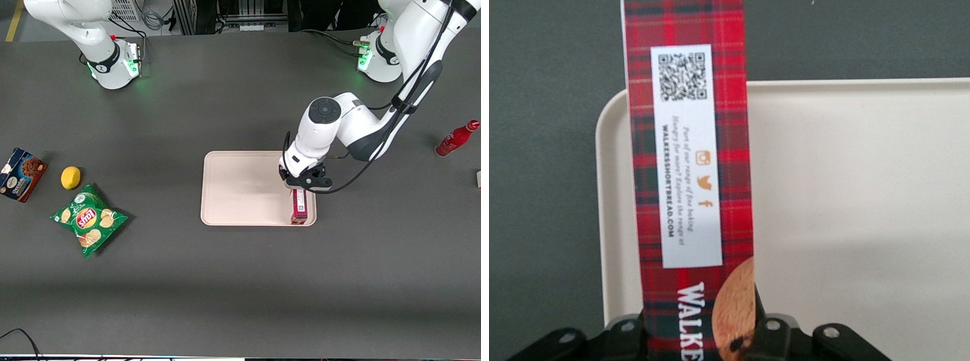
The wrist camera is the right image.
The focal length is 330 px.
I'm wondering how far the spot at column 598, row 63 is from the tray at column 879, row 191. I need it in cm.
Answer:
roughly 21 cm
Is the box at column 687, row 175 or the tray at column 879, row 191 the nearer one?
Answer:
the box
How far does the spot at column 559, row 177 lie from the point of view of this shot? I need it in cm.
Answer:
roughly 22 cm
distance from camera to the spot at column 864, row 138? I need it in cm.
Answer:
roughly 23 cm
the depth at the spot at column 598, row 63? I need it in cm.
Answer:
roughly 22 cm
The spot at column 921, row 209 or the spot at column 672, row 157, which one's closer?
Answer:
the spot at column 672, row 157
